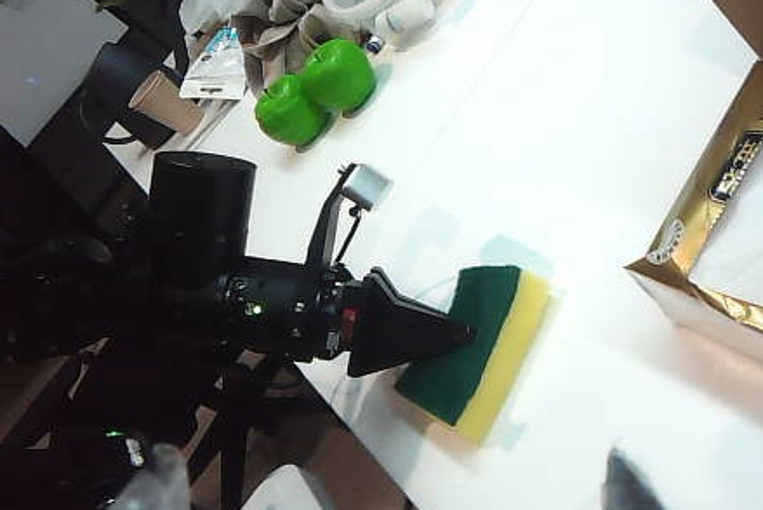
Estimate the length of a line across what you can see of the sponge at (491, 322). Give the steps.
Physical size ≈ 10.3 cm
Opposite edges: (437, 417), (521, 271)
Size in pixels = sqrt((521 - 437)^2 + (417 - 271)^2) = 168 px
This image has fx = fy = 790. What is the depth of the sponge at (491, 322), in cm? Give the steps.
Depth = focal length * physical size / size in pixels = 790 * 10.3 / 168 = 48.4 cm
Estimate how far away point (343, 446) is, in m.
1.88
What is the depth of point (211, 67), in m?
1.32
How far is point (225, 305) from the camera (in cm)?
47.2
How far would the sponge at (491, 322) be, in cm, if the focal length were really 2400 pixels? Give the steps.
Depth = focal length * physical size / size in pixels = 2400 * 10.3 / 168 = 147.1 cm
